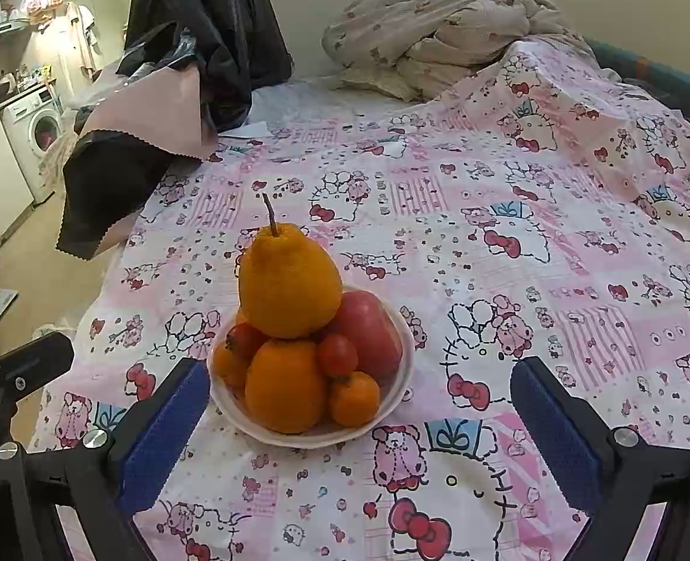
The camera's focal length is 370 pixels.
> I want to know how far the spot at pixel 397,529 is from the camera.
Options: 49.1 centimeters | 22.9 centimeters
22.9 centimeters
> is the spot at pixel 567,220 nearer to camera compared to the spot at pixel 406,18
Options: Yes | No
Yes
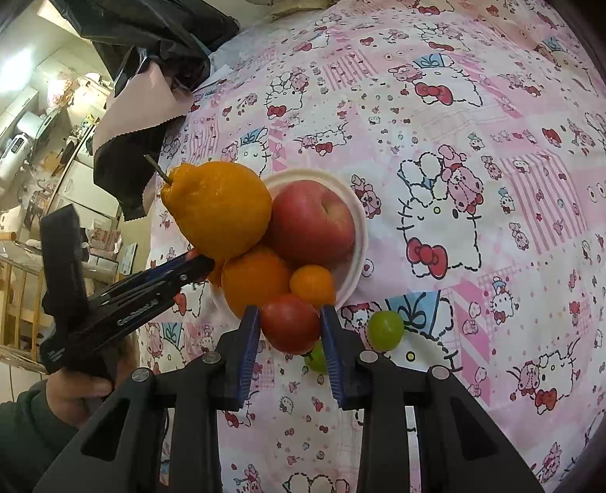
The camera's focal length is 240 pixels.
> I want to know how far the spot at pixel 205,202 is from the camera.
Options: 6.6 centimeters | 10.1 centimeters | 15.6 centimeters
15.6 centimeters
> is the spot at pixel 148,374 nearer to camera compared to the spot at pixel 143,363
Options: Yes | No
Yes
